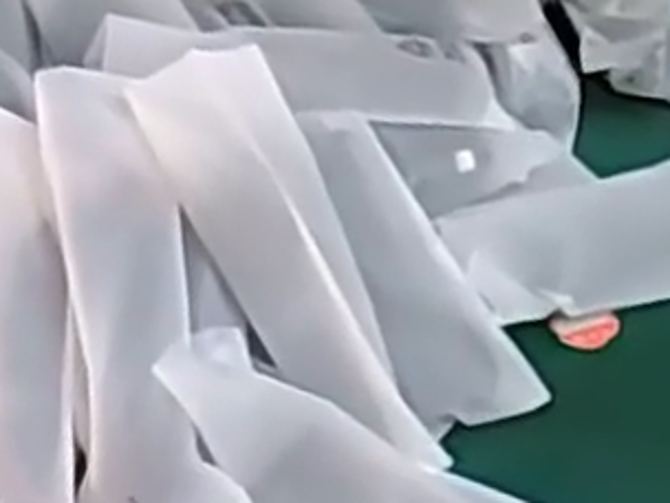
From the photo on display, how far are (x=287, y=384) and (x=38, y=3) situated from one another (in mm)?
191

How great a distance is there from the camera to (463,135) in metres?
0.560

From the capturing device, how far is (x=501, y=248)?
0.548 metres

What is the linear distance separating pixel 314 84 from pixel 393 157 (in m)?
0.050

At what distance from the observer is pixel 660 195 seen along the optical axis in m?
0.574

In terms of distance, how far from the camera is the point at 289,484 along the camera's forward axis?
1.564 feet

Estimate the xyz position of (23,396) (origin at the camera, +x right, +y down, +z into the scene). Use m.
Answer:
(-0.101, 0.047, 0.479)

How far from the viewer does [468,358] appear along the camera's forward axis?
51.8 cm

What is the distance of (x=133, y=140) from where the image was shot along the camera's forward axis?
500 millimetres

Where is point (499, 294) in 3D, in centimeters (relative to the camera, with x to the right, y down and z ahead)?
(5.7, 1.5, 53.9)

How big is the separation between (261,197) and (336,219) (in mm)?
32

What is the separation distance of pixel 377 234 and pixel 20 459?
144 mm

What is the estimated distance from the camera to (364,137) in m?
0.537

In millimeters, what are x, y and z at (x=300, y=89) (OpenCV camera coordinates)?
(-13, -61, 575)

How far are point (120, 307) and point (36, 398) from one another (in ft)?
0.132

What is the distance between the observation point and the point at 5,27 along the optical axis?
1.873 feet

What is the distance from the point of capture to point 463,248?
0.544 meters

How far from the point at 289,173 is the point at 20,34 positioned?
141mm
